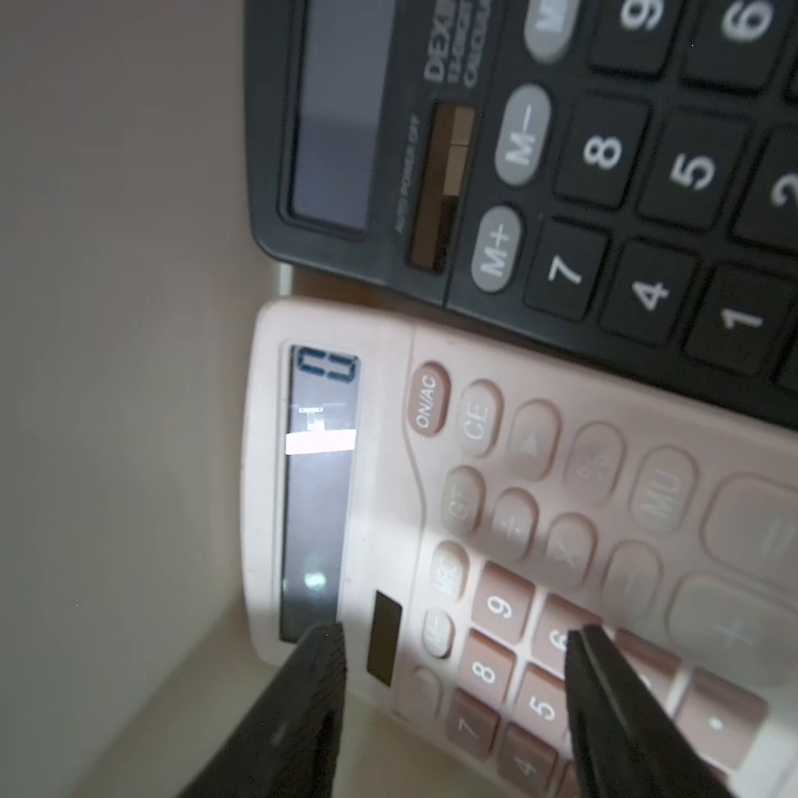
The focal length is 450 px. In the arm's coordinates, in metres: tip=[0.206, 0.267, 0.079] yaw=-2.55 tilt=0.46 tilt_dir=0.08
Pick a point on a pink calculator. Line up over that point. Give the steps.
Pink calculator: pixel (487, 497)
Going straight down, the gripper lands at: (495, 599)
Gap right in the image: about -0.003 m
Gap up in the image: about 0.026 m
Image right, in the arm's axes = (cos(yaw), sin(yaw)) = (cos(-2.55), sin(-2.55)) = (-0.830, -0.558)
Image up, in the arm's axes = (-sin(yaw), cos(yaw)) = (0.558, -0.830)
Move = gap right * image right + gap up * image up = -0.003 * (-0.830, -0.558) + 0.026 * (0.558, -0.830) = (0.017, -0.020) m
Goal = tip + move = (0.206, 0.267) + (0.017, -0.020) = (0.223, 0.247) m
Distance to move = sqrt(0.017^2 + (-0.020)^2) = 0.026 m
Lined up to begin with (within 0.02 m)? 0.026 >= 0.02, so no
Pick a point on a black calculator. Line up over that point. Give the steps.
Black calculator: pixel (731, 195)
Going straight down, the gripper lands at: (495, 599)
Gap right in the image: about 0.040 m
Gap up in the image: about 0.086 m
Image right, in the arm's axes = (cos(yaw), sin(yaw)) = (cos(-2.55), sin(-2.55)) = (-0.830, -0.558)
Image up, in the arm's axes = (-sin(yaw), cos(yaw)) = (0.558, -0.830)
Move = gap right * image right + gap up * image up = 0.040 * (-0.830, -0.558) + 0.086 * (0.558, -0.830) = (0.015, -0.094) m
Goal = tip + move = (0.206, 0.267) + (0.015, -0.094) = (0.221, 0.173) m
Distance to move = sqrt(0.015^2 + (-0.094)^2) = 0.095 m
Lined up to begin with (within 0.02 m)? 0.095 >= 0.02, so no
